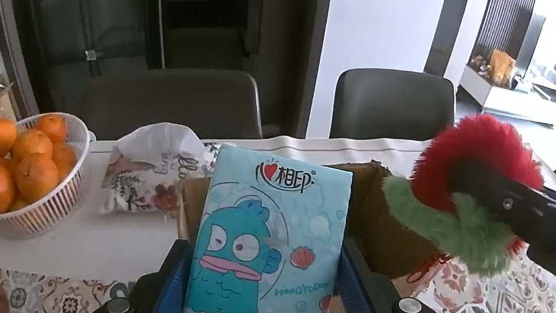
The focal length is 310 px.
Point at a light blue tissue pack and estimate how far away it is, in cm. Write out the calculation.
Pixel: (267, 243)
Edge pixels: (196, 238), (338, 265)
Size in pixels = sqrt((338 - 196)^2 + (265 - 238)^2) = 145 px
Real size: about 5.1 cm
Depth = focal length * real size / size in pixels = 310 * 5.1 / 145 = 10.9 cm
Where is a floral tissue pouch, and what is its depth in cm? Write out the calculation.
Pixel: (145, 177)
Edge pixels: (156, 123), (157, 210)
Size in pixels = sqrt((157 - 156)^2 + (210 - 123)^2) = 87 px
Real size: about 12.4 cm
Depth = focal length * real size / size in pixels = 310 * 12.4 / 87 = 44.2 cm
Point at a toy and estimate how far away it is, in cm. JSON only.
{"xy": [466, 197], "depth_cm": 12.2}
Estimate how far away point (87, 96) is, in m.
0.538
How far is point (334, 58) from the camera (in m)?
1.386
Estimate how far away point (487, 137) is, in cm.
11.8
